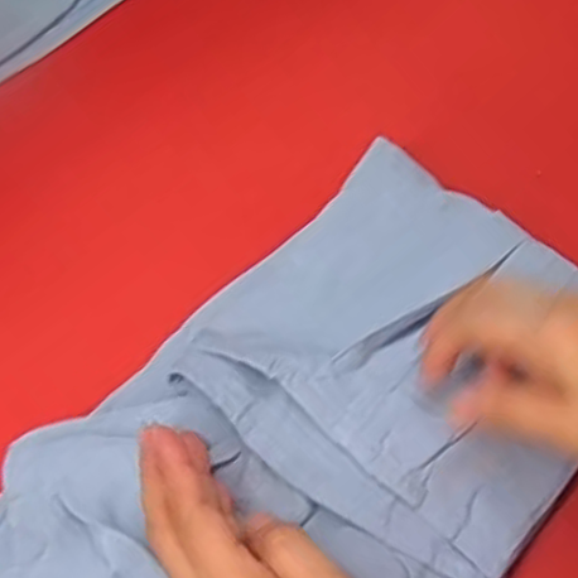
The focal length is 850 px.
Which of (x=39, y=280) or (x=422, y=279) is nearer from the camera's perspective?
(x=422, y=279)

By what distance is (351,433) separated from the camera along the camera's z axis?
406 mm

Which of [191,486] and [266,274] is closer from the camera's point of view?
[191,486]

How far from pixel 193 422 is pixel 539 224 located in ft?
0.78

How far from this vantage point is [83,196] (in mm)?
558

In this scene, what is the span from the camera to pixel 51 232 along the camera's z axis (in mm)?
549

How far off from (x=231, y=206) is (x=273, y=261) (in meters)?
0.11

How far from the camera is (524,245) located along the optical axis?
45.6cm

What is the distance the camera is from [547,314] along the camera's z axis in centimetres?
34.3

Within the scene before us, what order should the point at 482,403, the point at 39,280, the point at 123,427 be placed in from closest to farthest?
the point at 482,403 < the point at 123,427 < the point at 39,280

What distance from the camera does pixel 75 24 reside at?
0.58 metres

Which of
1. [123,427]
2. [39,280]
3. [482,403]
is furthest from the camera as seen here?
[39,280]

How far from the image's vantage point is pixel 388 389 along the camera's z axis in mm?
414

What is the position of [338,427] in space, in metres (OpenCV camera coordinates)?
(0.024, 0.064, 0.407)

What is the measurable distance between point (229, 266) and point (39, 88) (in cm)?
16.9

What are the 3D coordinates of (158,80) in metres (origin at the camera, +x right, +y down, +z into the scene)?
(-0.086, -0.140, 0.576)

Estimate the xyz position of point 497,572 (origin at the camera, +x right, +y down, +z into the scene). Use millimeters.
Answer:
(95, 128, 390)

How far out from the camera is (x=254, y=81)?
1.891 ft

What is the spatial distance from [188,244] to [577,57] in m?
0.28

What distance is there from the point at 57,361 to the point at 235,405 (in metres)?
0.16

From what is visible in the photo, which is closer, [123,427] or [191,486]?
[191,486]

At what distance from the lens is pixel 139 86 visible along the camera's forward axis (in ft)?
1.89

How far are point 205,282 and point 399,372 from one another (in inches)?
7.25
